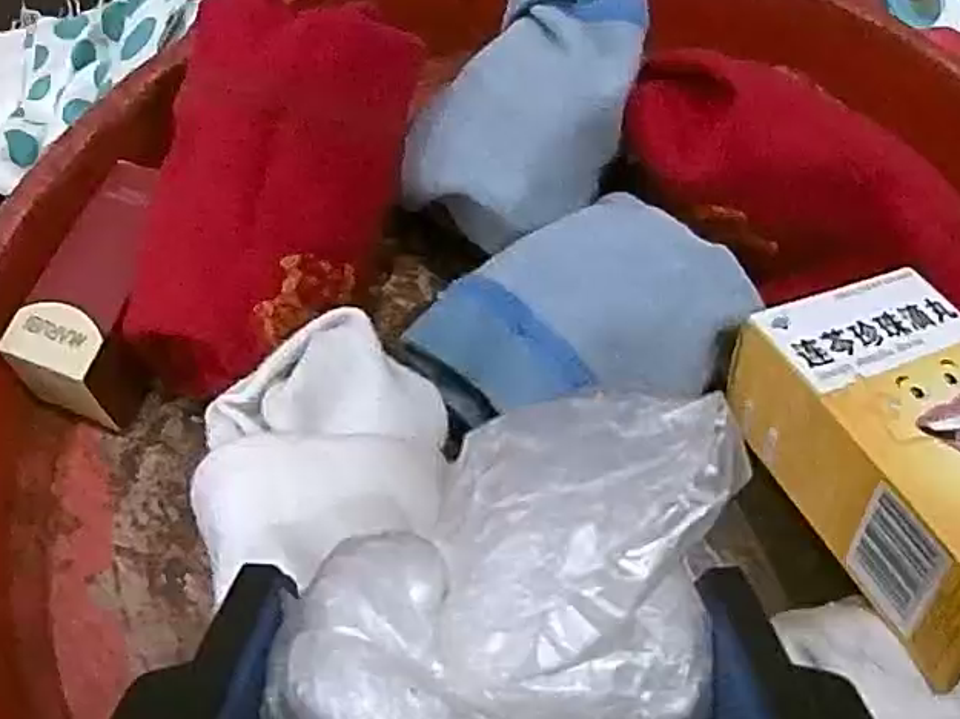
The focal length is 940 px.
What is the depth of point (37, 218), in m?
0.218
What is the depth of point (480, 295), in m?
0.209
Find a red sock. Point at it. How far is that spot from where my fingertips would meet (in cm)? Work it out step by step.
Where the fingertips would meet: at (487, 578), depth ≈ 13.1 cm
Red sock: at (278, 177), depth ≈ 19.9 cm
Forward = object depth - fingertip depth = 19.9 - 13.1 = 6.8 cm
Right of the fingertips ≈ -4.5 cm
Down from the fingertips ≈ -6.8 cm
Total distance = sqrt(forward^2 + right^2 + down^2) = sqrt(6.8^2 + (-4.5)^2 + (-6.8)^2) = 10.6 cm
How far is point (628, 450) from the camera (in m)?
0.107
